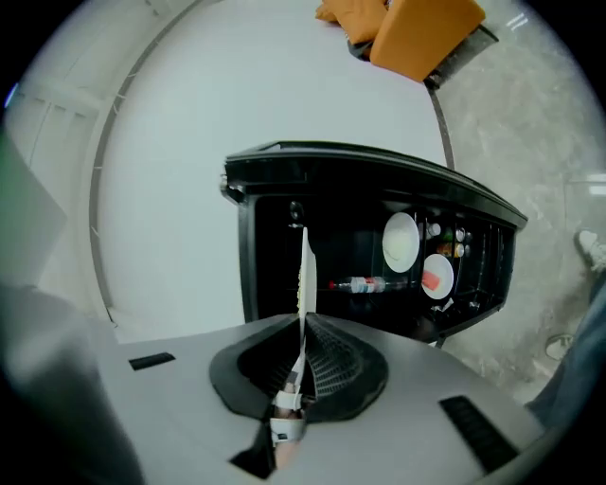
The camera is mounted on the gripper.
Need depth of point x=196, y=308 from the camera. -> 622 mm
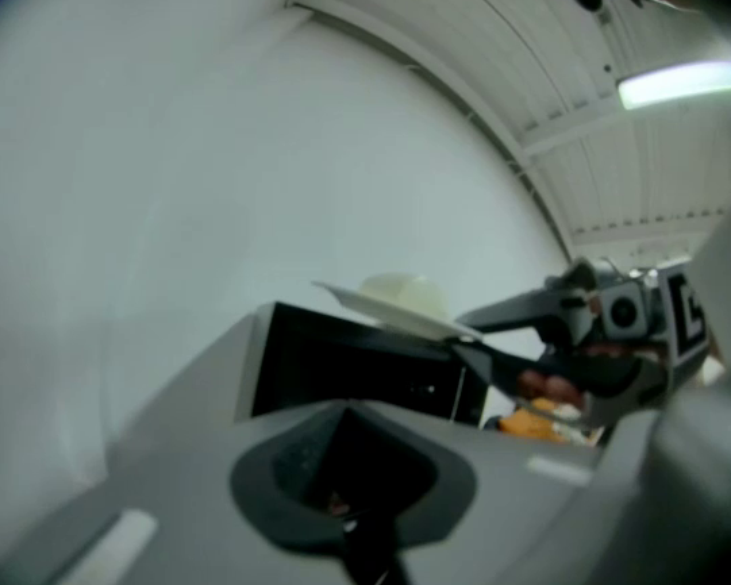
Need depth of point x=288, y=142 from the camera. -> 572 mm
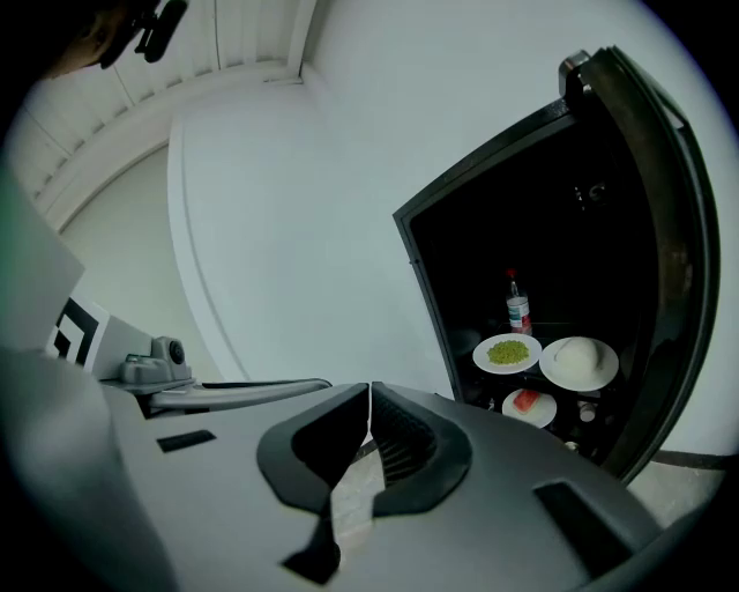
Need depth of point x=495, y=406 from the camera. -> 397 mm
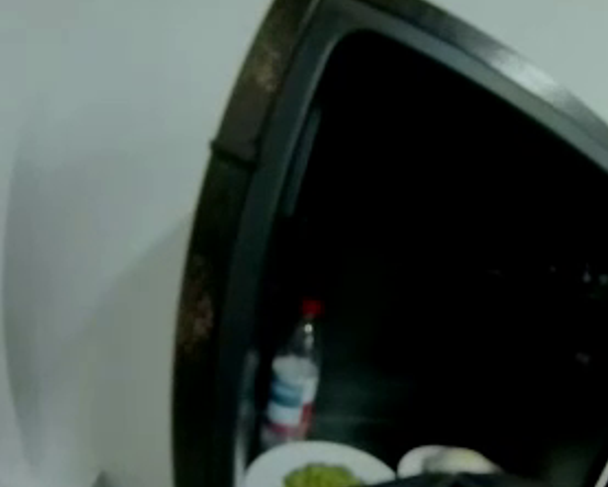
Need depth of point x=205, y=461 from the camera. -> 163 mm
